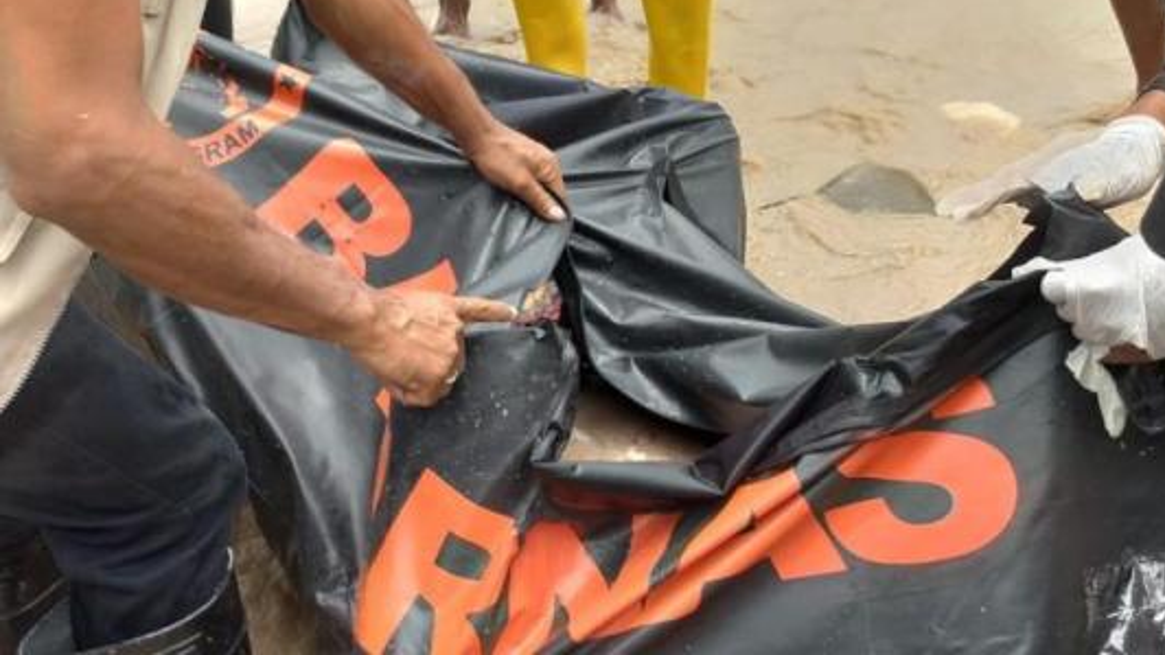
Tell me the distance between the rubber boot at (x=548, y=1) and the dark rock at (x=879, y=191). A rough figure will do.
0.6 m.
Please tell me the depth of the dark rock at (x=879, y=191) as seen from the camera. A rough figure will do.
3.2 m.
